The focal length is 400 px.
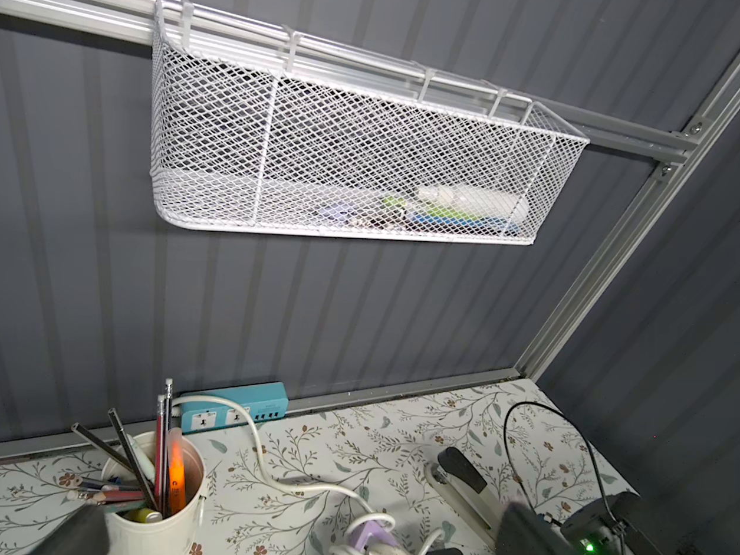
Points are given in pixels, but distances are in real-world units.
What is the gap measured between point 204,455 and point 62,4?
18.37 inches

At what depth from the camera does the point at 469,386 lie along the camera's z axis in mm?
829

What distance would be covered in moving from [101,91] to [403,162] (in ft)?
0.870

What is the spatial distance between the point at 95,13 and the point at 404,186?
11.04 inches

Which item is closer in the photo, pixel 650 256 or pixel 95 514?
pixel 95 514

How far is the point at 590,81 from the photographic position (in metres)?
0.558

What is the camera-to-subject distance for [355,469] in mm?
561

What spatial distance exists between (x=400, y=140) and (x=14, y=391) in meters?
0.500

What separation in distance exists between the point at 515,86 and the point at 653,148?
0.287 metres

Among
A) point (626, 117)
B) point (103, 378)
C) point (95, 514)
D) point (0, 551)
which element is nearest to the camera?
point (95, 514)

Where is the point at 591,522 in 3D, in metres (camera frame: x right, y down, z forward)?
(0.186, 0.199, 0.372)

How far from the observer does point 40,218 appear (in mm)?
323

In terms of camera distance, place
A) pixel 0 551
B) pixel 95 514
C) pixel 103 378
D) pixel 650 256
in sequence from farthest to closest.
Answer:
pixel 650 256 → pixel 103 378 → pixel 0 551 → pixel 95 514

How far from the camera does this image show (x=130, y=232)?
1.218 ft

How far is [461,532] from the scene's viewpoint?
1.794 feet

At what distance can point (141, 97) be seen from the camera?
31.9 centimetres

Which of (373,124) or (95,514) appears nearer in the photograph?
(95,514)

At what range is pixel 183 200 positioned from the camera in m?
0.260

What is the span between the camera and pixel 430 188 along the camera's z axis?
1.347ft

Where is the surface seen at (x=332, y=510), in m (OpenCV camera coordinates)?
(-0.051, 0.282, 0.499)

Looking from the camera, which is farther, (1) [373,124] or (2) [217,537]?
(2) [217,537]

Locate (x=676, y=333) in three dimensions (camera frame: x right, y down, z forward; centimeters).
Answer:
(48.1, 8.7, 73.4)

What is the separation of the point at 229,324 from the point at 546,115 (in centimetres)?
43.3
